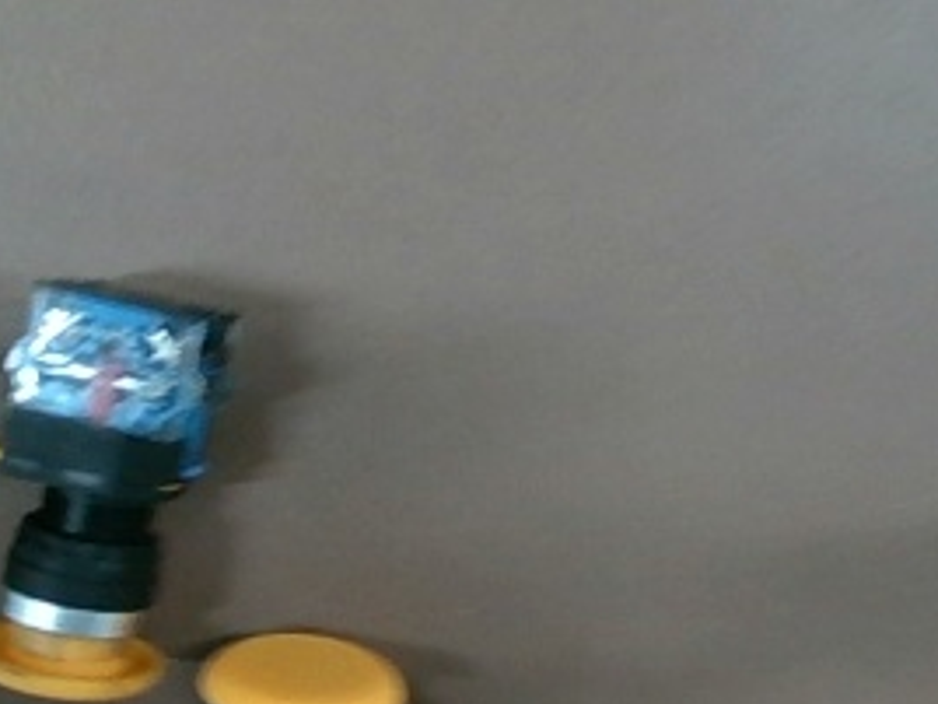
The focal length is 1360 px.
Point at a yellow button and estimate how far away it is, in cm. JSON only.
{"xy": [295, 688], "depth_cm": 26.7}
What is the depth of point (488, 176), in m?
0.275
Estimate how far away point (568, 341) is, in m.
0.280
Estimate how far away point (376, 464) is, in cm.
28.5
